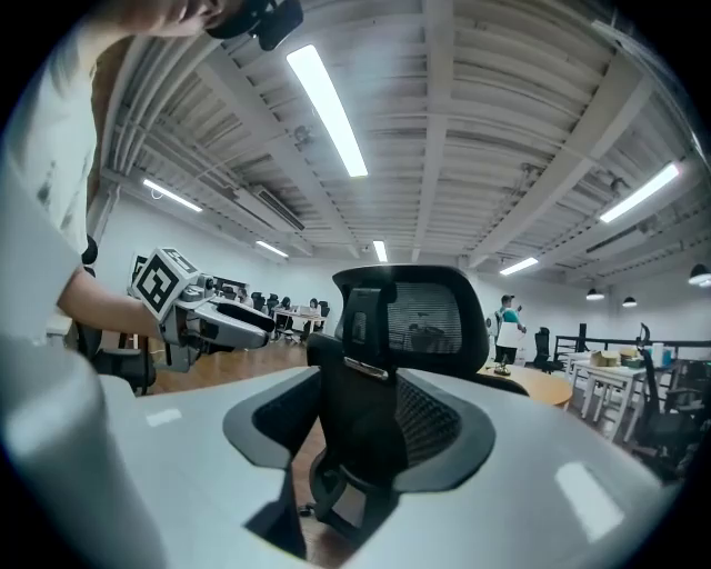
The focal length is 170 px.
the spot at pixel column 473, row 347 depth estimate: 22 cm
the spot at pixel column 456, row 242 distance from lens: 380 cm
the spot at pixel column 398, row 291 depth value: 27 cm
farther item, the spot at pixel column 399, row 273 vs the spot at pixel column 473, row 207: the spot at pixel column 473, row 207
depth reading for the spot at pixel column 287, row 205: 322 cm
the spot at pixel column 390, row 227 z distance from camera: 369 cm
